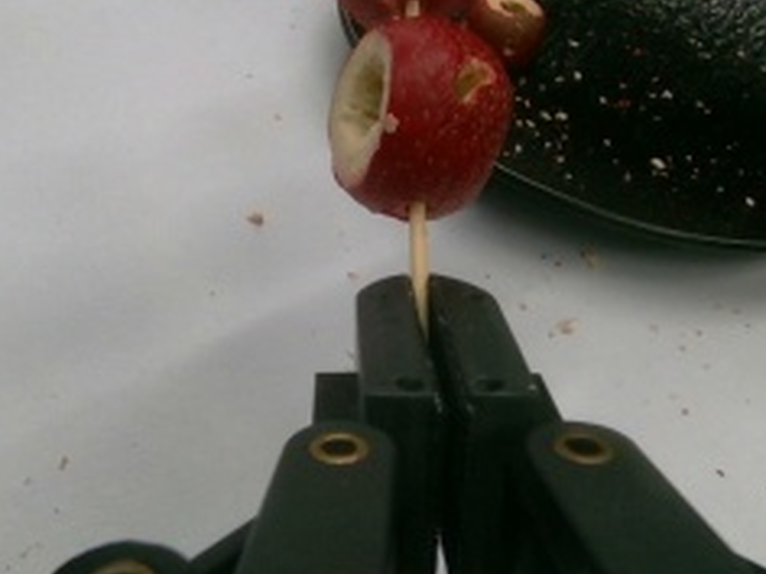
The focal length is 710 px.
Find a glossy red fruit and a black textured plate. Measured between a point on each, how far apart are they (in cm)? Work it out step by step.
Glossy red fruit: at (426, 92), depth ~ 8.7 cm
Black textured plate: at (718, 124), depth ~ 24.7 cm
Offset across the image ~ 12.6 cm
Depth offset = 24.7 - 8.7 = 16.0 cm
Total distance = sqrt(offset across the image**2 + depth offset**2) = sqrt(12.6**2 + 16.0**2) = 20.4 cm
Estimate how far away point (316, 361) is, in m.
0.171
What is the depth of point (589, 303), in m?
0.196
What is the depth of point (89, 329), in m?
0.168
